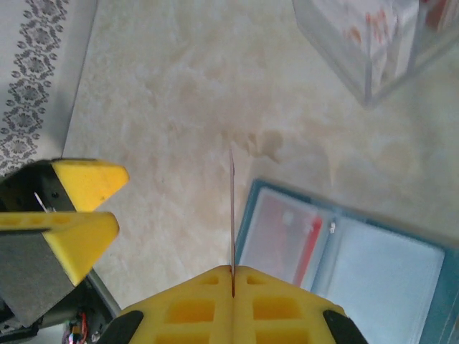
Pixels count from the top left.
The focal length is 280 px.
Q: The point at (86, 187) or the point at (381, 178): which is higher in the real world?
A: The one that's higher is the point at (86, 187).
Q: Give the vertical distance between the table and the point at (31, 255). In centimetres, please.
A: Relative to the table, the height of the point at (31, 255) is 16.6 centimeters.
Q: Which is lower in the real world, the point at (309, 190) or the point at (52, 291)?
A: Of the point at (309, 190) and the point at (52, 291), the point at (309, 190) is lower.
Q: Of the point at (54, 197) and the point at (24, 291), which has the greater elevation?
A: The one that's higher is the point at (24, 291).
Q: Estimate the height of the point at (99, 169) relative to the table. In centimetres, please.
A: Relative to the table, the height of the point at (99, 169) is 9.8 centimeters.
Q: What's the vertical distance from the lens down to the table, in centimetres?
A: The lens's height over the table is 20.8 centimeters.
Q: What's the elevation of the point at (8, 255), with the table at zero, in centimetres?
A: Relative to the table, the height of the point at (8, 255) is 17.5 centimeters.
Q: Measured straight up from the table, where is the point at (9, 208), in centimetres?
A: Measured up from the table, the point at (9, 208) is at 16.2 centimeters.
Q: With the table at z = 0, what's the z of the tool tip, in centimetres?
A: The tool tip's height over the table is 13.5 centimeters.
